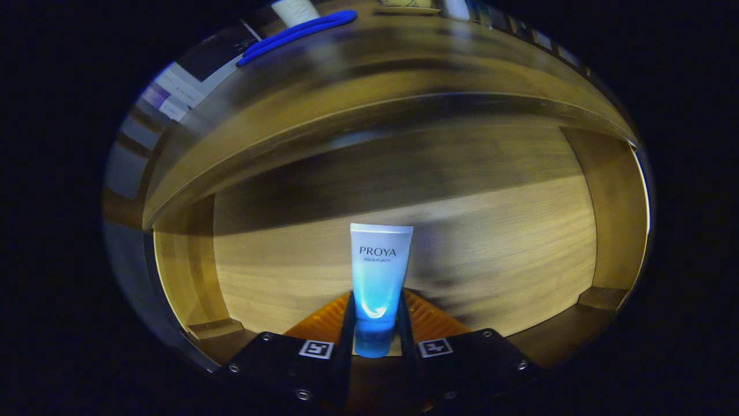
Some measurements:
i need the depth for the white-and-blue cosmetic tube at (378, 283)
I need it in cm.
Maybe 11.3 centimeters.

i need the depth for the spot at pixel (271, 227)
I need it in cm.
Maybe 17.8 centimeters.

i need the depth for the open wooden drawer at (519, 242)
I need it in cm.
Maybe 13.0 centimeters.

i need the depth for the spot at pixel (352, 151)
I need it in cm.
Maybe 17.2 centimeters.

